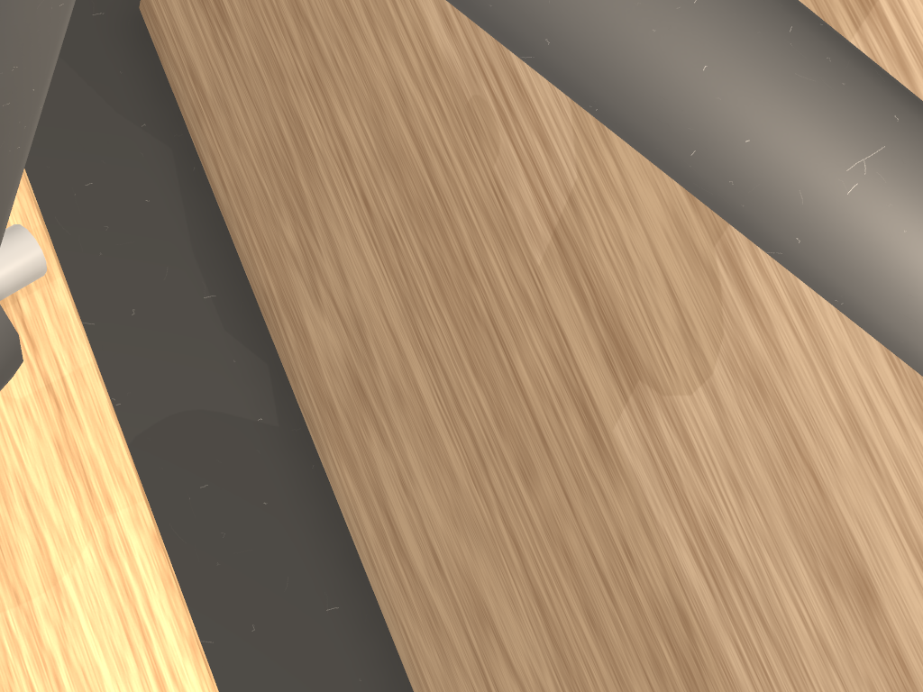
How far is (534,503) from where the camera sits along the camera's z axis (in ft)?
5.642

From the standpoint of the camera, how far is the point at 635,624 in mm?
1621

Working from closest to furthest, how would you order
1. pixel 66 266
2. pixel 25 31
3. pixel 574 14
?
pixel 574 14
pixel 25 31
pixel 66 266

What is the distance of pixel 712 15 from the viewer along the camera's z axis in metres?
0.767

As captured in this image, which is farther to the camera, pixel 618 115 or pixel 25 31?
pixel 25 31

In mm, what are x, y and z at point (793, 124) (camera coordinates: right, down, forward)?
(86, -57, 772)

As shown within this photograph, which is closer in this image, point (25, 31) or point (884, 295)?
point (884, 295)

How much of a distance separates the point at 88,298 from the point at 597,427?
0.600 metres

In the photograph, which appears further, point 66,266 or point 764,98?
point 66,266

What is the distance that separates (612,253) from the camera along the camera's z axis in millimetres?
1540

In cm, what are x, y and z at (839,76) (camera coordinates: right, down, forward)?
(9.9, -7.0, 77.8)

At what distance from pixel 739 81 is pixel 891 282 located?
6.8 centimetres

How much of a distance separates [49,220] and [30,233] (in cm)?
78.4

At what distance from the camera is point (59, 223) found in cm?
212.7

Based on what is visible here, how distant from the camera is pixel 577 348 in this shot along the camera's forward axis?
1.610 meters

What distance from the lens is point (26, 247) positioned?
1346 millimetres

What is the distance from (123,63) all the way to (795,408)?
946mm

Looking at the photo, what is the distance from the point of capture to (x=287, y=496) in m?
2.053

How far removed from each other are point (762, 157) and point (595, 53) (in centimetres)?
5.1

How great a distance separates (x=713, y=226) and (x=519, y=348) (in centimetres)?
28.3

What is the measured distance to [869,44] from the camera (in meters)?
1.251

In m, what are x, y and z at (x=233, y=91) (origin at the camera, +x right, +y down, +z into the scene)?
(-0.158, -0.177, 2.068)

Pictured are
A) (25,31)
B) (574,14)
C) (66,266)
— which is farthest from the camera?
(66,266)
